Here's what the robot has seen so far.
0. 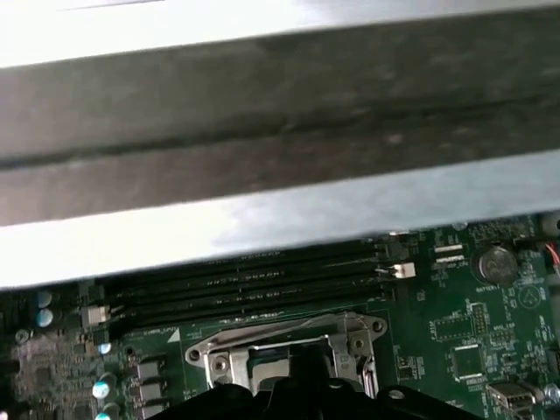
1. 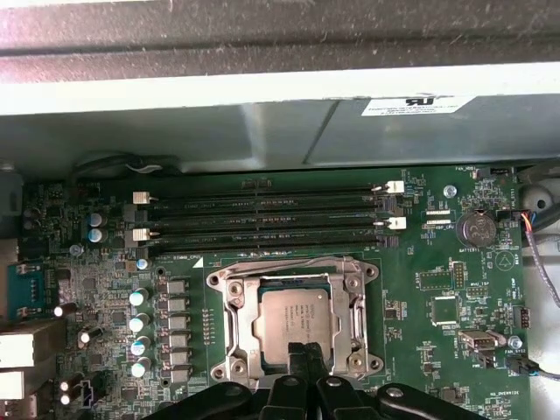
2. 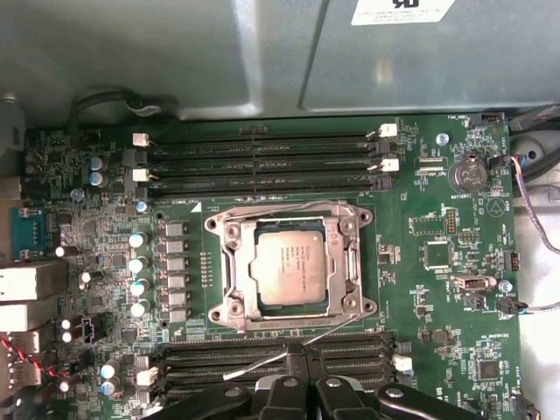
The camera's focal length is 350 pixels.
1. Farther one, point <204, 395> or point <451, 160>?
Point <451, 160>
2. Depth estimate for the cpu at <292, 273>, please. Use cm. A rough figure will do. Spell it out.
Twenty-one centimetres
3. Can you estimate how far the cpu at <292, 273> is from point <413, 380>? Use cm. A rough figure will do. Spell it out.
Ten centimetres
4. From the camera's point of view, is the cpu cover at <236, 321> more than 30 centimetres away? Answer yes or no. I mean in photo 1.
No
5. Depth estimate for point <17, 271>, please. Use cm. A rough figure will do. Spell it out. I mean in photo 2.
Eighteen centimetres
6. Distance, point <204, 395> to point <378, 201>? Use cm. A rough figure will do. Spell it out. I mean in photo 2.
Sixteen centimetres
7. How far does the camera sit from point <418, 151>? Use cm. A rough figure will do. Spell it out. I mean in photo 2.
Twenty-two centimetres
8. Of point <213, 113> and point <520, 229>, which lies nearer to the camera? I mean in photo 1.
Point <213, 113>
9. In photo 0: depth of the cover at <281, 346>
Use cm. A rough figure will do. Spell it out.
Seventeen centimetres
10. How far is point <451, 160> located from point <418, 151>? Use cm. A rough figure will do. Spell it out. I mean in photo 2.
Two centimetres
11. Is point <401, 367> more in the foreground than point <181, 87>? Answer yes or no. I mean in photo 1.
No
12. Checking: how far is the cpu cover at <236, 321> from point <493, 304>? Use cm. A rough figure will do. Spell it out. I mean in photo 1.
Sixteen centimetres
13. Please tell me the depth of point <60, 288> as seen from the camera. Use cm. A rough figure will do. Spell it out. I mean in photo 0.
Seventeen centimetres
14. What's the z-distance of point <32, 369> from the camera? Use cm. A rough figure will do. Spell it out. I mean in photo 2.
Nineteen centimetres
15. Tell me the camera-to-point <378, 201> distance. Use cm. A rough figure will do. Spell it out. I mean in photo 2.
Twenty-two centimetres
